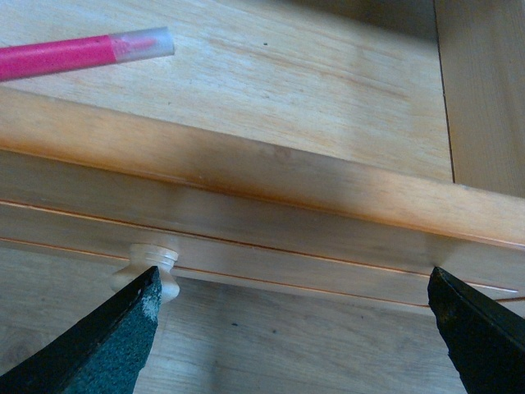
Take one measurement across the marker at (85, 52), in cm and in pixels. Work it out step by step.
Real span: about 1.6 cm
Endpoints: (83, 38), (88, 68)
Span in the image = sqrt((88 - 83)^2 + (68 - 38)^2) = 30 px
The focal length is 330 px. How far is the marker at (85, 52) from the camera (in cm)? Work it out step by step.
Distance from the camera = focal length * real span / span in the image = 330 * 1.6 / 30 = 17.6 cm
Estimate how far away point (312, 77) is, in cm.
21.9
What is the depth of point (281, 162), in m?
0.07
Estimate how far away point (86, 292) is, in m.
0.41
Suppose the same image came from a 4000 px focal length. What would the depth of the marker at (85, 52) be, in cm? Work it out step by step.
Distance from the camera = focal length * real span / span in the image = 4000 * 1.6 / 30 = 213.3 cm
